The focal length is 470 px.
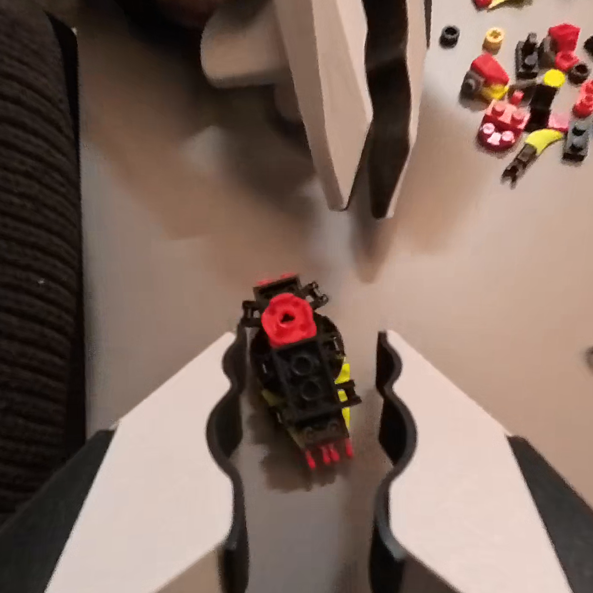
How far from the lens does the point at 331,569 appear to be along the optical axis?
0.14 metres

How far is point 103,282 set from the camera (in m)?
0.19

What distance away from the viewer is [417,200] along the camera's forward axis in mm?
192

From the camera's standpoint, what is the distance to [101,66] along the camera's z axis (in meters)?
0.23

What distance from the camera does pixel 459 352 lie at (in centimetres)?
16.5

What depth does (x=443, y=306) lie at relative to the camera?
173 mm

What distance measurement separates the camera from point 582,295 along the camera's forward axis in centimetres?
17.0

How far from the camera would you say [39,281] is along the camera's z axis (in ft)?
0.45
